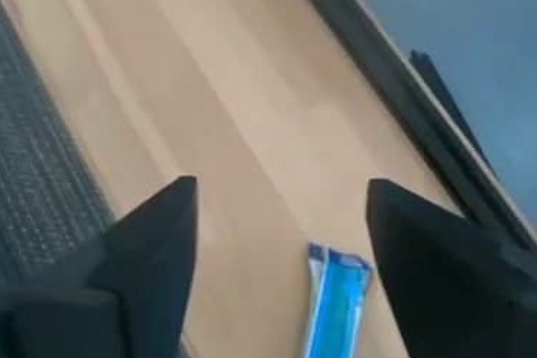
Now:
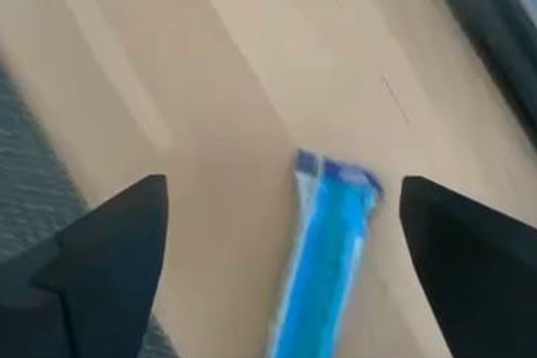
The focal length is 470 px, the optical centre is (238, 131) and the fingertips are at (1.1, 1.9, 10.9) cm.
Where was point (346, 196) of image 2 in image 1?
[346, 276]
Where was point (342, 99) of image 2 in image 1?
[338, 204]
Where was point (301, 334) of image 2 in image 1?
out of view
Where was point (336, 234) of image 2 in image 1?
[341, 307]
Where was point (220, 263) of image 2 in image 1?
[254, 332]
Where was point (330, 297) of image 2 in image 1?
[338, 357]
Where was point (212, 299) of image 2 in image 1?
out of view
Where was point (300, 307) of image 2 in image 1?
out of view
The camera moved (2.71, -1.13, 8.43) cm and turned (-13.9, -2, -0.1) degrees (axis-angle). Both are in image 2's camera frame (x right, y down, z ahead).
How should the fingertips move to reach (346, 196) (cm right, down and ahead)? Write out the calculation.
Match in image 1: (346, 276)
Lens distortion: small
Without the rotation = (346, 276) rotated by (13.9, 2, 0.1) degrees = (358, 159)
Shift in y = 159 - 196 = -37 px
Pixels from centre = 159 - 131 = 28 px
Depth = (focal length * move down - pixels from centre * move ahead) / shift = (470 * (-1.13) - 28 * 8.43) / (-37) = (-531.1 - 236.04) / (-37) = -767.14 / (-37) = 20.7 cm
Right of the camera = (x - centre x) * depth / focal length = (346 - 238) * 20.7 / 470 = 4.8 cm
Down from the camera = (y - centre y) * depth / focal length = (196 - 131) * 20.7 / 470 = 2.9 cm
Offset = (right, down, depth) - fingertips = (4.8, 2.9, 20.7) - (1.1, 1.9, 10.9) = (3.7, 1.0, 9.8) cm
Between the fingers? no
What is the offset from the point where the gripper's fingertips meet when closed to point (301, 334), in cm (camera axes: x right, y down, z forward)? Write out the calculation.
Match in image 1: out of view, so can't triangulate
Depth: about 19.7 cm
Right of the camera = (x - centre x) * depth / focal length = (301 - 238) * 19.7 / 470 = 2.6 cm
Down from the camera = (y - centre y) * depth / focal length = (334 - 131) * 19.7 / 470 = 8.5 cm
Offset = (right, down, depth) - fingertips = (2.6, 8.5, 19.7) - (1.1, 1.9, 10.9) = (1.5, 6.6, 8.8) cm
Between the fingers? no
